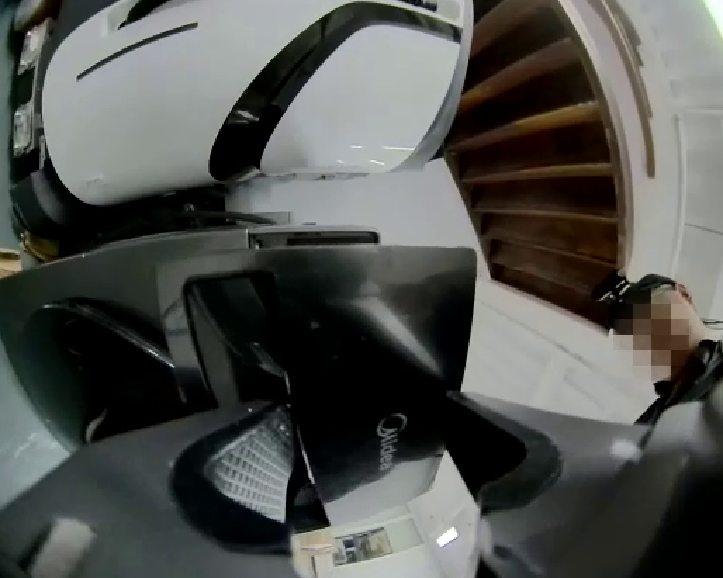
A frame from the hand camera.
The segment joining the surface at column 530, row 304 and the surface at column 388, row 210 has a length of 135 cm.
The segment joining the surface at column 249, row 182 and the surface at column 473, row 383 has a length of 313 cm.
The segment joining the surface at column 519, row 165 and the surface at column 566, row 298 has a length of 105 cm.
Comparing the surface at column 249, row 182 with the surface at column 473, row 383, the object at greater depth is the surface at column 473, row 383.
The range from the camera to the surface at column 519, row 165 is 96 cm.
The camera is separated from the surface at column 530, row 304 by 139 cm.
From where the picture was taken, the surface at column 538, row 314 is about 132 cm away.
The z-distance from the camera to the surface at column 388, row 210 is 157 cm.
